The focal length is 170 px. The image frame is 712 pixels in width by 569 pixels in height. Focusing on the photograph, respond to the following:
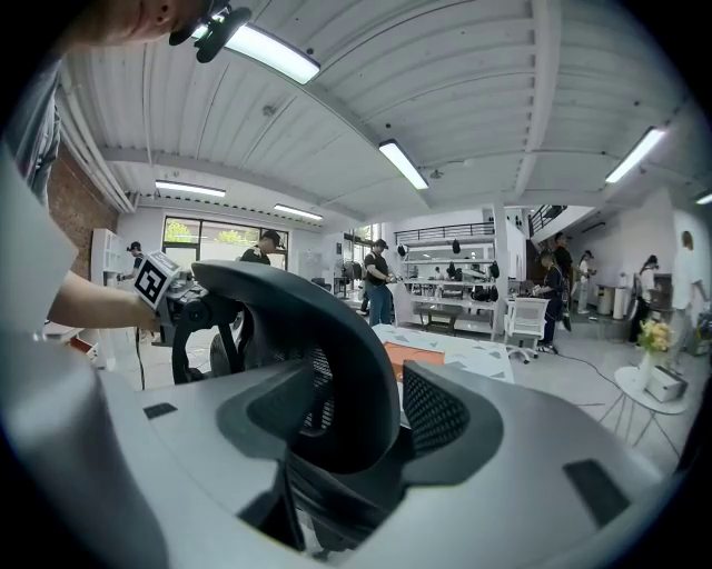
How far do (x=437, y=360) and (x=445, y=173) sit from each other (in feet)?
10.074

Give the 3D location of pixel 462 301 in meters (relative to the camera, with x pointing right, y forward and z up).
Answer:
(2.251, 3.234, -0.426)

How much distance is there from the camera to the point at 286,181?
110.08 inches

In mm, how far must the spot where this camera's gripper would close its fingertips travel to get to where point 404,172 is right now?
2491

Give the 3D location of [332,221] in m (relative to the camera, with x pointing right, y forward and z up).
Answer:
(-0.797, 5.113, 1.918)

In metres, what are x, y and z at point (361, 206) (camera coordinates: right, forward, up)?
(0.099, 4.108, 1.964)

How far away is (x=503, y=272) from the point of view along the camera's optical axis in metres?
2.515

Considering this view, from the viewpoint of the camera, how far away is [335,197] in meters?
3.588

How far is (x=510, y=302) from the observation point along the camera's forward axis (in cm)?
198.7

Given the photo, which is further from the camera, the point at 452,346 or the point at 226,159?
the point at 226,159

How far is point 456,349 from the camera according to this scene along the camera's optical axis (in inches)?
28.41

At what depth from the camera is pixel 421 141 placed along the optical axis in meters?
1.731

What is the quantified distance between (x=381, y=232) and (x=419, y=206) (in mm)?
2076

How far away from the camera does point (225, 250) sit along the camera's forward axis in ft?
12.627

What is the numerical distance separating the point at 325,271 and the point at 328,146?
12.873ft

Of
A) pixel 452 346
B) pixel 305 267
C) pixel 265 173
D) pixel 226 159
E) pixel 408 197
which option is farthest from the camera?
pixel 305 267

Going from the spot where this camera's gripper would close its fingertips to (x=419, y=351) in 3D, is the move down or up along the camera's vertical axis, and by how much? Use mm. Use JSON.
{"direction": "down", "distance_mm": 214}

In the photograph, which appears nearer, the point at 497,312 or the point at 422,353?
the point at 422,353

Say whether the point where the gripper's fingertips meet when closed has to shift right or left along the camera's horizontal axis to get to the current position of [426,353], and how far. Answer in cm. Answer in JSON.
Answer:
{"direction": "right", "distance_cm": 26.6}

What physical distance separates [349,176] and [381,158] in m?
0.730

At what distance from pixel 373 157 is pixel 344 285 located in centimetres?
410.6

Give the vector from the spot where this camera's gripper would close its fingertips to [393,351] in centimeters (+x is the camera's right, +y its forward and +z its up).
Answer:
(14.6, 50.2, -21.6)

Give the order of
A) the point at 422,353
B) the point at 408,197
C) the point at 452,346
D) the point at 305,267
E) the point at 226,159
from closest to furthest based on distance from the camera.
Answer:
the point at 422,353
the point at 452,346
the point at 226,159
the point at 408,197
the point at 305,267

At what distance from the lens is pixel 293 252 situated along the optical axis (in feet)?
16.363

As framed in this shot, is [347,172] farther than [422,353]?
Yes

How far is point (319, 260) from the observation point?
526.9 centimetres

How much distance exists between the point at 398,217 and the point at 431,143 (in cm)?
250.3
